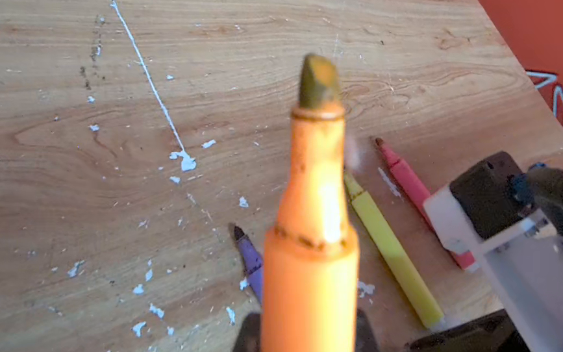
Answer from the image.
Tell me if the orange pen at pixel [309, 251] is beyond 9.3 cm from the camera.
No.
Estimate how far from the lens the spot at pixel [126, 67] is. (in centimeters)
29 cm.
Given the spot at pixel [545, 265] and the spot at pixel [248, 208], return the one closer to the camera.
The spot at pixel [545, 265].
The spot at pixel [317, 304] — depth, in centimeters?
7 cm.
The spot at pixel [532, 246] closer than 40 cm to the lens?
Yes.
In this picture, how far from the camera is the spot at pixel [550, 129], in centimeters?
57 cm.
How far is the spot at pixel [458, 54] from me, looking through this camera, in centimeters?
52 cm.
